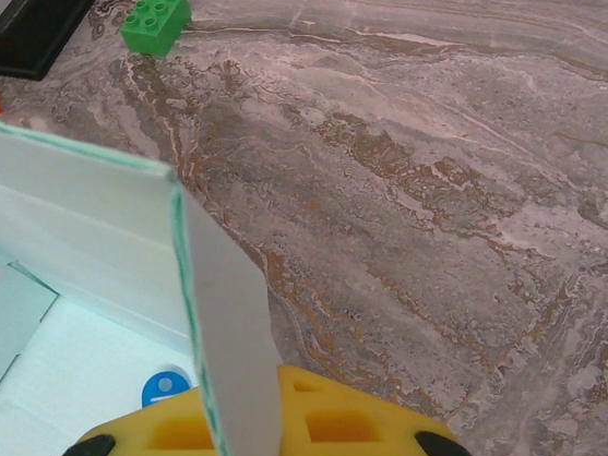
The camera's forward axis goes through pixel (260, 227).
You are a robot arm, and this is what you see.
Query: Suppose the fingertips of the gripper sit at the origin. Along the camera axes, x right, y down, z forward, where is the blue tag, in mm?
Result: (-46, 41, 114)
